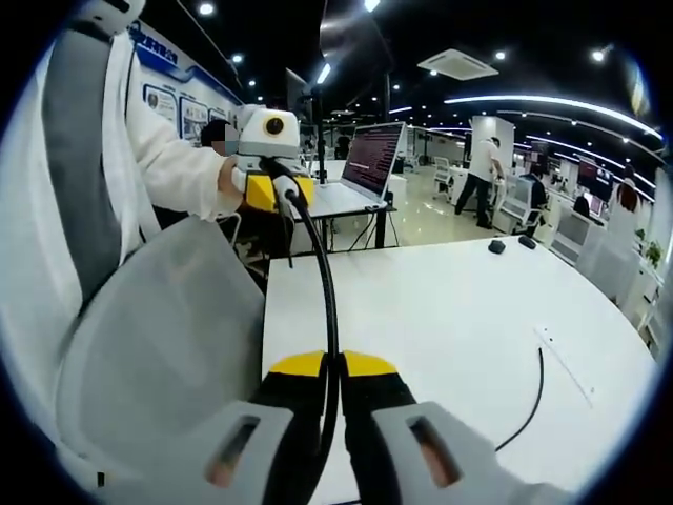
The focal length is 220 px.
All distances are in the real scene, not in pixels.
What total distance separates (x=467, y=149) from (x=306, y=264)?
6123 millimetres

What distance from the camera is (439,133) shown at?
478.8cm

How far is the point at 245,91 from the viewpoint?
3.49m

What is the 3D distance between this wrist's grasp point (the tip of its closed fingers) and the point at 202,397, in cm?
24.7

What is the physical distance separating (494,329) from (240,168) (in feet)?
1.75

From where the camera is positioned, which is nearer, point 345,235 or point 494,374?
point 494,374

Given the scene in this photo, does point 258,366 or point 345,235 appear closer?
point 258,366

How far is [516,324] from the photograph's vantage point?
1.199 ft

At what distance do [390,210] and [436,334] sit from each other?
0.37m

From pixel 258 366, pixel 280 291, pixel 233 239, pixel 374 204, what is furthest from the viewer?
pixel 233 239

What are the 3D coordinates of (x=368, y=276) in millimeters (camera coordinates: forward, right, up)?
(562, 82, -56)

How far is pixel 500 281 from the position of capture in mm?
516

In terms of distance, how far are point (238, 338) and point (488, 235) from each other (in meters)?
3.51

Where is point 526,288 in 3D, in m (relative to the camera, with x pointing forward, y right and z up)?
(0.474, 0.564, -0.103)

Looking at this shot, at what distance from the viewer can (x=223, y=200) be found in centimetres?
31.3

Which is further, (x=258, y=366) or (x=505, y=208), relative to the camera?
(x=505, y=208)

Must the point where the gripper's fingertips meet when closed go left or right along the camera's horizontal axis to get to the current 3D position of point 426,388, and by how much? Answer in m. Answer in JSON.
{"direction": "right", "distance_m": 0.135}

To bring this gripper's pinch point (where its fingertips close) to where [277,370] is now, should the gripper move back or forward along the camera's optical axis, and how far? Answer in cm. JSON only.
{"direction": "back", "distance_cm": 4.2}

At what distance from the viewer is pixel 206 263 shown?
1.140 feet

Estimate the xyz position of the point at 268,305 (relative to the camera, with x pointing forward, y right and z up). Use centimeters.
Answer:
(45.9, -14.8, -11.2)

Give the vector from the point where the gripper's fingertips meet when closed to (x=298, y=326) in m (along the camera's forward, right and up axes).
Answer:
(0.282, -0.078, -0.078)

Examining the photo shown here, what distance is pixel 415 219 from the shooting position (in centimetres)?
326.2

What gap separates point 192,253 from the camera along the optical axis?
32.1 centimetres

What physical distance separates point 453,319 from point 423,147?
5854mm

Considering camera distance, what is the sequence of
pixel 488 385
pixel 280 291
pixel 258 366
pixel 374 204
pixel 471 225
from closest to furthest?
pixel 488 385
pixel 258 366
pixel 280 291
pixel 374 204
pixel 471 225

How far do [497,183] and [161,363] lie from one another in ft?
13.04

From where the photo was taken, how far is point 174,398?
17.2 centimetres
